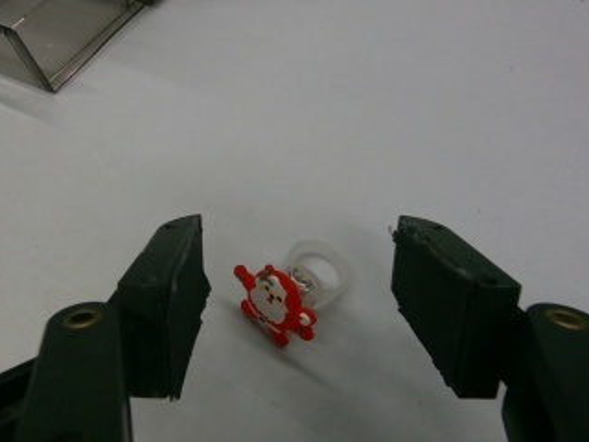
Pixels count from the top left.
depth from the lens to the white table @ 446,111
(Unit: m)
approx. 0.171 m
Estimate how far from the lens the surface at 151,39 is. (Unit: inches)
approx. 7.6 in
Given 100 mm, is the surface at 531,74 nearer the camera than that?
no
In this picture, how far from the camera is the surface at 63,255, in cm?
approx. 13.0 cm
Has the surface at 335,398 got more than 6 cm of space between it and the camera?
yes
